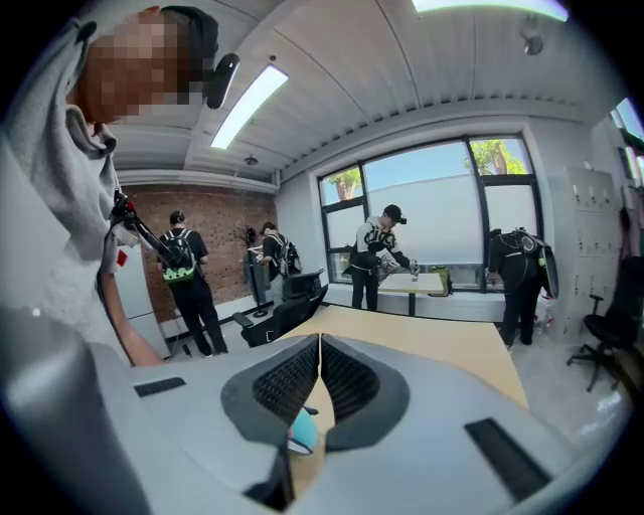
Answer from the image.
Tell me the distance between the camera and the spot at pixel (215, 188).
The depth of the spot at pixel (215, 188) is 2.33 metres.
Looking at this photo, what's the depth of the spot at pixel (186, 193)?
The depth of the spot at pixel (186, 193) is 1.94 metres.
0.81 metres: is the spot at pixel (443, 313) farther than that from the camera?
Yes
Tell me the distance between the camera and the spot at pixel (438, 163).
Along the camera's viewing axis, the spot at pixel (438, 163) is 1.65 metres out.
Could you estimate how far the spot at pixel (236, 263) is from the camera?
The spot at pixel (236, 263) appears at a camera distance of 2.72 metres.
